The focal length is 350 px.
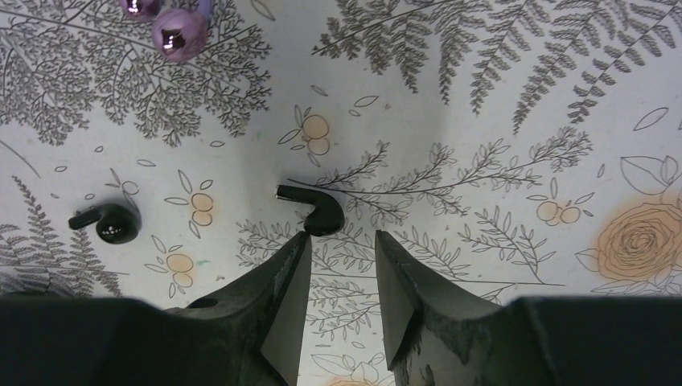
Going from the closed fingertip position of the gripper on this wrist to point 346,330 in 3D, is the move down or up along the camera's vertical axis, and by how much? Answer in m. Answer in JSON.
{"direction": "down", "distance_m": 0.051}

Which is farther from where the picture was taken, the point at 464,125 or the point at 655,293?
the point at 655,293

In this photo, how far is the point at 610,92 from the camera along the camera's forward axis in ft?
0.421

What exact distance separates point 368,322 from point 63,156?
0.516 ft

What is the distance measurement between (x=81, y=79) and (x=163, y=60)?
3.4 centimetres

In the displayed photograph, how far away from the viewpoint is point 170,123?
0.138 m

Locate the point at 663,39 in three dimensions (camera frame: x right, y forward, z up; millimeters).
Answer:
(111, 121, 55)

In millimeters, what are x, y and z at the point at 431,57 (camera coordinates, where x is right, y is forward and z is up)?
(31, 125, 50)

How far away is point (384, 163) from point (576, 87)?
0.250 feet

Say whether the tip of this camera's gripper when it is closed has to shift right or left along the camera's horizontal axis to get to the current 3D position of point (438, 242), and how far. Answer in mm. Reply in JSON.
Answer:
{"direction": "right", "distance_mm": 43}

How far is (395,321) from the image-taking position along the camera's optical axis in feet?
0.293

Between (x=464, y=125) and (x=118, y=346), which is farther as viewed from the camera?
(x=464, y=125)

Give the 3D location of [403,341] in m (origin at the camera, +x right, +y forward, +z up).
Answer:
(0.013, 0.078, -0.033)

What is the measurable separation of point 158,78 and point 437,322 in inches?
5.17

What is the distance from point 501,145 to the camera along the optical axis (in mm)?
138

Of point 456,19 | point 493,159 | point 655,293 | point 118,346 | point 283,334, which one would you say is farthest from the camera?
point 655,293

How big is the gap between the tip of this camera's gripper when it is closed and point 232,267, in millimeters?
58

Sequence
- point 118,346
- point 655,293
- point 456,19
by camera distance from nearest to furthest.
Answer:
point 118,346 → point 456,19 → point 655,293

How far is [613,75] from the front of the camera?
12.6 cm

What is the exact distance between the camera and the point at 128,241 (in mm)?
154

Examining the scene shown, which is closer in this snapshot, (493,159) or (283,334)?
(283,334)

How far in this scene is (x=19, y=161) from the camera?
146 mm

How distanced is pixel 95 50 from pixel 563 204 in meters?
0.196

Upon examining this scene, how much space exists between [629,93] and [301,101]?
0.123 metres

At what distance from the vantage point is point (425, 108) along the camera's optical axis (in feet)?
0.436

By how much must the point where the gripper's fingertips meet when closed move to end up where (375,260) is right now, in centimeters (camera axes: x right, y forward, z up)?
(1.5, 1.3, -1.2)

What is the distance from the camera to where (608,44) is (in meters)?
0.122
